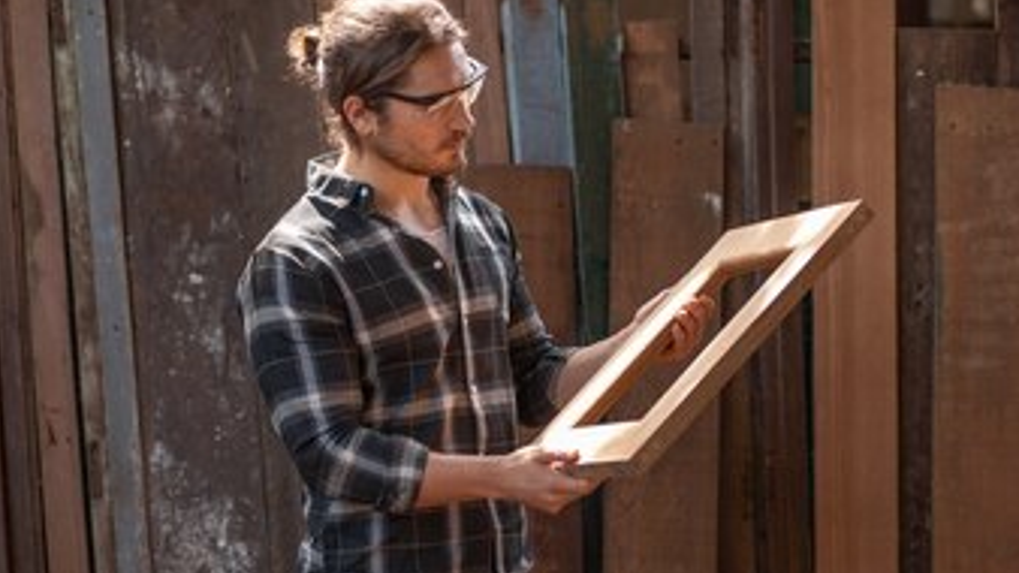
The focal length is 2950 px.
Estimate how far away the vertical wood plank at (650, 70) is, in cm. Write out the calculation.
Opposite edges: (651, 20), (655, 120)
True size ≈ 18.0 cm
Apparent size = √((655 − 651)² + (120 − 20)²) = 100 px
Distance = focal length × true size ÷ apparent size = 2950 × 18.0 ÷ 100 = 531.0 cm
